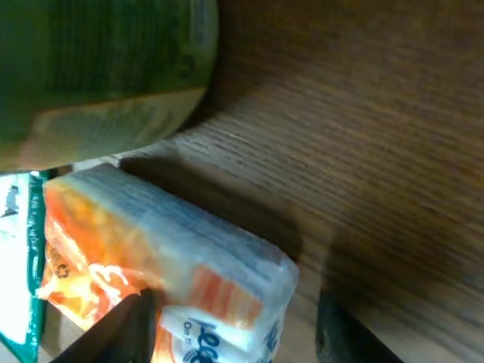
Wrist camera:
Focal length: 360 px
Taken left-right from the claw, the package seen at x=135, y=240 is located 2 centimeters left.
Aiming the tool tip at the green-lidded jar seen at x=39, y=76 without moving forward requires 3 centimeters left and 6 centimeters up.
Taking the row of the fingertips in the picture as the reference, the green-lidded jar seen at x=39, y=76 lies above it.
